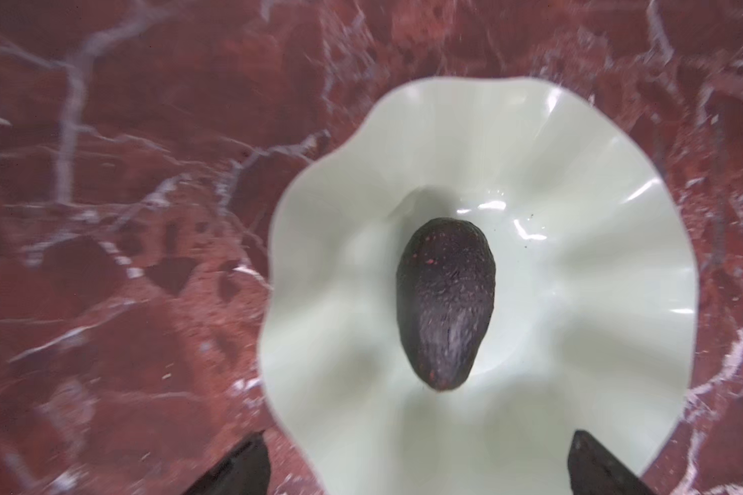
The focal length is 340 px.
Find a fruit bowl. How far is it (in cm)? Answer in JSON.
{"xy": [444, 468], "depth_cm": 18.9}
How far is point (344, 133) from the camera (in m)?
0.222
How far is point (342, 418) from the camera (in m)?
0.175
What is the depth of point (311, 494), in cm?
21.8
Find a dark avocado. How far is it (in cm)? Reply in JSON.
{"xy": [447, 267], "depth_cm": 17.4}
